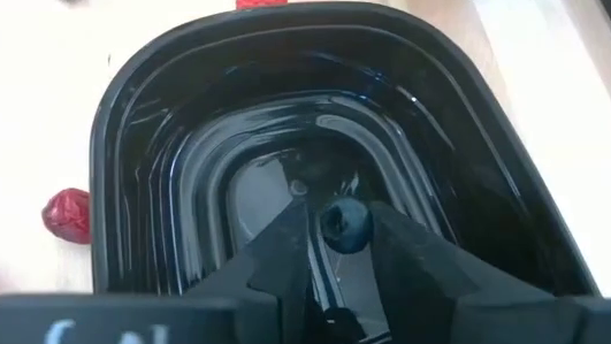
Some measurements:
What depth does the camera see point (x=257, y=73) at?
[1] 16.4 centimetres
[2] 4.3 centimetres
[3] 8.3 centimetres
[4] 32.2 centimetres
[1] 16.4 centimetres
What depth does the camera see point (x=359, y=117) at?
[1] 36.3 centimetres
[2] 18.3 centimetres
[2] 18.3 centimetres
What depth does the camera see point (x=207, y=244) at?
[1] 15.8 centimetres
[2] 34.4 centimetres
[1] 15.8 centimetres
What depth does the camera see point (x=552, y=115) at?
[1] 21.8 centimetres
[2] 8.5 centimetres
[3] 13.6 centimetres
[1] 21.8 centimetres
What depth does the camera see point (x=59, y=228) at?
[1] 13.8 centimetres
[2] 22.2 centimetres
[1] 13.8 centimetres
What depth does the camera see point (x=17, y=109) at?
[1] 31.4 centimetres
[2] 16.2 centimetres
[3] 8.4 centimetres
[2] 16.2 centimetres
